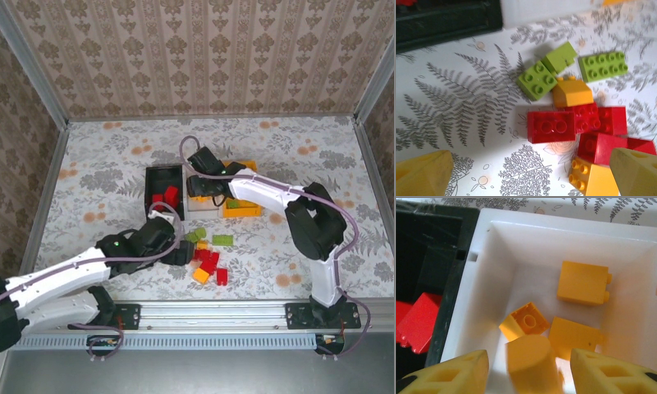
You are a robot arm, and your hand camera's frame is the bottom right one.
Measured along the approach axis, the fingertips are short of the white bin @ (498, 259) by 56 millimetres.
Pointing the fingers straight at the white bin @ (498, 259) calls for a shift of 24 millimetres to the left and 45 millimetres up.
Relative to where the gripper currently aims, the black bin @ (436, 259) lies 113 millimetres to the left and 29 millimetres up.
